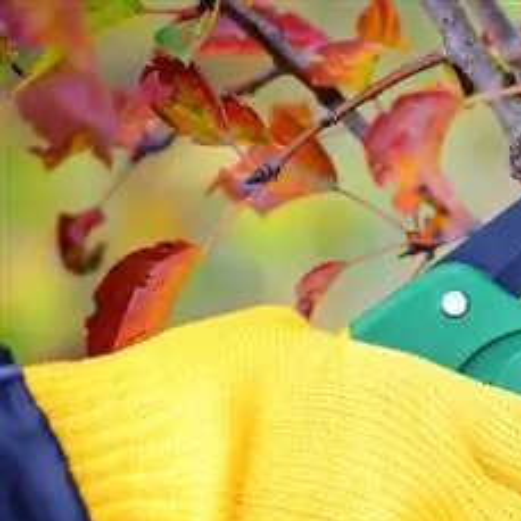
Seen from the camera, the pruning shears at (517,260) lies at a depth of 84.4 centimeters.
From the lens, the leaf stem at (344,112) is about 82.6 centimeters away.
